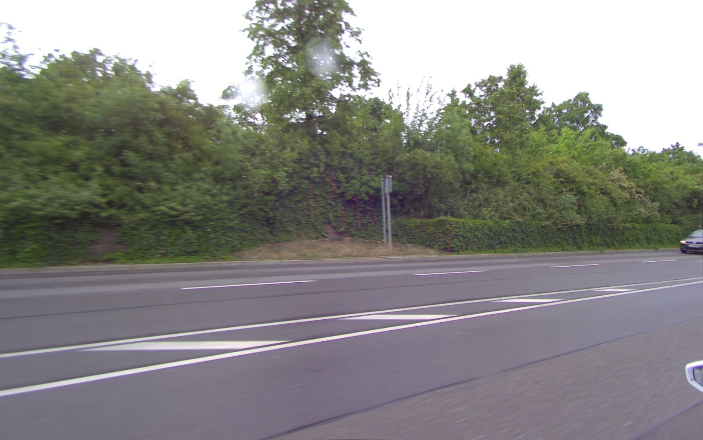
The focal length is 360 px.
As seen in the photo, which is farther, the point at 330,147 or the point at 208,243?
the point at 330,147

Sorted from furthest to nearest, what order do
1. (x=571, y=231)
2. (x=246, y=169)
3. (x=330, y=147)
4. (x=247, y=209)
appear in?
(x=571, y=231) → (x=330, y=147) → (x=246, y=169) → (x=247, y=209)

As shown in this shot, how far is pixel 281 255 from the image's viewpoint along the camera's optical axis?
12369 mm

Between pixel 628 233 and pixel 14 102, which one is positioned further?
pixel 628 233

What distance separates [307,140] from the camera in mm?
15572

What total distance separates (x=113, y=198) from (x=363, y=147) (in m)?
10.1

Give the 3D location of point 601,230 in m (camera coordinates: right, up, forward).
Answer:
(14.43, -0.44, 21.09)

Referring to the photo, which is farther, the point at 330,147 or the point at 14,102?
the point at 330,147

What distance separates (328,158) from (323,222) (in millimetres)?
2764

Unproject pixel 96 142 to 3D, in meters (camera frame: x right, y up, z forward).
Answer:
(-7.71, 2.30, 10.79)

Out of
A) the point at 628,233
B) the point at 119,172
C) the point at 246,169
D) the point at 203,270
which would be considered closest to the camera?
the point at 203,270

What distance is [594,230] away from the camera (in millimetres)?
20925

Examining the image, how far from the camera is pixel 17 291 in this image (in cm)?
676

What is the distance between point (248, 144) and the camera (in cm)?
1452

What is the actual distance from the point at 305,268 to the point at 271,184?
17.1ft

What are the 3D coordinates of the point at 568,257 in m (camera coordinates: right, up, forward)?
(9.00, -1.40, 15.18)

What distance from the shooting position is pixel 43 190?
9.86 meters

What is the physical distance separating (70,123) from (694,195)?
37608 mm

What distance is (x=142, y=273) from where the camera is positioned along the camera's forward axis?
890 cm

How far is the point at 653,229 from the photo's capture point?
23.6 m

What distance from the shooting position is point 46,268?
29.9 feet

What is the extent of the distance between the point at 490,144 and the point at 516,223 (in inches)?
212

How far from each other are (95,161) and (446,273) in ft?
35.1
